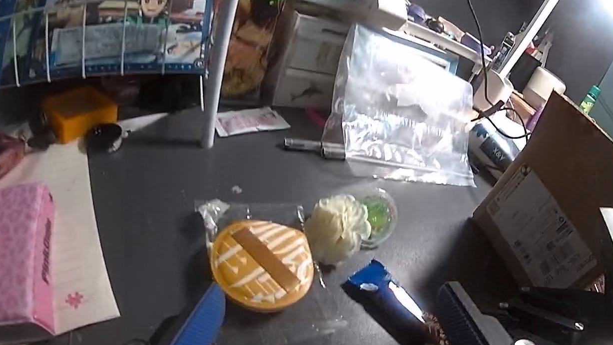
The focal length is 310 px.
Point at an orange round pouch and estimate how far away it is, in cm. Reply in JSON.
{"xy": [262, 263], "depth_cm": 19.1}
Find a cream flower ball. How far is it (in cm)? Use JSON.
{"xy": [340, 226], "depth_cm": 22.2}
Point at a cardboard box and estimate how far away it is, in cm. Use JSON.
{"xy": [577, 203], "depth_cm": 21.5}
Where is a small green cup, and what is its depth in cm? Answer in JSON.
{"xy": [382, 216], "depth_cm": 25.4}
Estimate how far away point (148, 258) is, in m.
0.181
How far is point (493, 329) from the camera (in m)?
0.080
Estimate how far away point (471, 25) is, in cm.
54.3
